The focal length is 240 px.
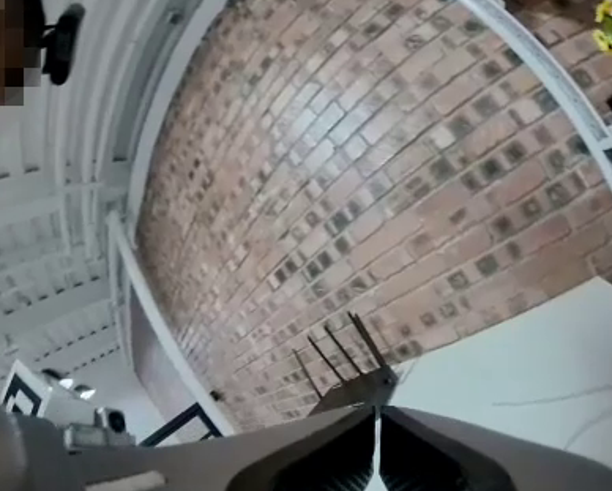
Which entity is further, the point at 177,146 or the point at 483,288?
the point at 177,146

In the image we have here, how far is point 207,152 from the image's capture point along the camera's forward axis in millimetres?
1037

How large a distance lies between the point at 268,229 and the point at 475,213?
0.651 metres

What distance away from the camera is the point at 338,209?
0.672 metres

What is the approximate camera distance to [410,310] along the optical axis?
571 millimetres

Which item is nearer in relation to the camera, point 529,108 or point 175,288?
point 529,108

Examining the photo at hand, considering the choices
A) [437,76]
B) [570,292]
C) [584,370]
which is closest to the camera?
[584,370]

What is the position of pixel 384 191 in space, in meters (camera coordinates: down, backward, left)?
(-0.139, -0.578, -0.189)

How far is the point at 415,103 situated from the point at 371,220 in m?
0.307

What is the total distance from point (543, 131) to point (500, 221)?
22.0 cm

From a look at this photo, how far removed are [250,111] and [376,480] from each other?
41.57 inches

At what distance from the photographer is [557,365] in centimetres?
19.0

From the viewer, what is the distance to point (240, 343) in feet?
3.811

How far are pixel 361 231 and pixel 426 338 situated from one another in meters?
0.347

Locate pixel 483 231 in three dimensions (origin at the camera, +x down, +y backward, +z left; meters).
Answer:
(-0.046, -0.432, -0.383)

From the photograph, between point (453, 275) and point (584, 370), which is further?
point (453, 275)

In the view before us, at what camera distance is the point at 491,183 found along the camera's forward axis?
16.15 inches

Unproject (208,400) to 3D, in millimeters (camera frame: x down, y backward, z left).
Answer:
(950, -1376, 686)

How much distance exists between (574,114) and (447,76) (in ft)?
0.938

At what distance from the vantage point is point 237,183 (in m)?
0.936

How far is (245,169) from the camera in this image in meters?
0.893

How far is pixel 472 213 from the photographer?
1.459 ft

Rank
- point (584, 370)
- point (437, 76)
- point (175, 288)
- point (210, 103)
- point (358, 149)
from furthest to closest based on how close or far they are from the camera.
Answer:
point (175, 288), point (210, 103), point (358, 149), point (437, 76), point (584, 370)
